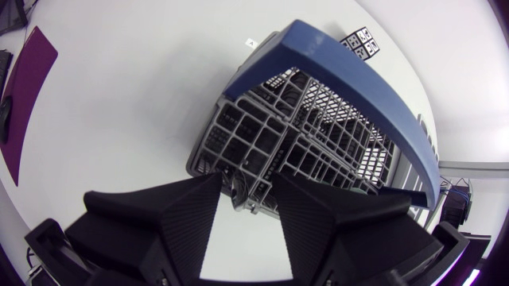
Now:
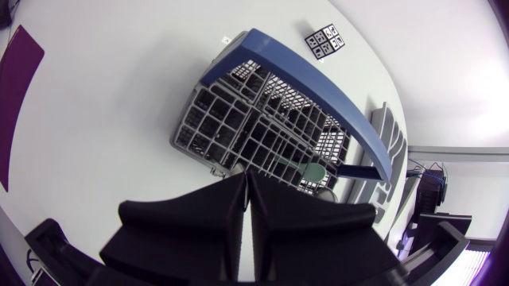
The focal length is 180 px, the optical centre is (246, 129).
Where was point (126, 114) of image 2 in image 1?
[141, 124]
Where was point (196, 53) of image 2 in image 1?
[219, 59]
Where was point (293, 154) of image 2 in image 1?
[334, 179]
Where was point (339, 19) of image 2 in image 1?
[370, 22]
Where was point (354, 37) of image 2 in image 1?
[386, 42]
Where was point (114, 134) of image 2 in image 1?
[127, 146]
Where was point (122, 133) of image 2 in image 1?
[137, 146]
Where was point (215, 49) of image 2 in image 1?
[241, 54]
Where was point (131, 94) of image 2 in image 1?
[147, 104]
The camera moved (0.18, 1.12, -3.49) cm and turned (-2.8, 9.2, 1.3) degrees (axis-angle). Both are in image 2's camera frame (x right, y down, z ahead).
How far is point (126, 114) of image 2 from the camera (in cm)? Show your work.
In image 1: (141, 124)
Lens distortion: too large to triangulate
Depth by eye ~ 23.5 cm
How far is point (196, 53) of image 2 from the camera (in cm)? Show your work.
In image 1: (219, 59)
Lens distortion: too large to triangulate
Depth by eye ~ 27.9 cm
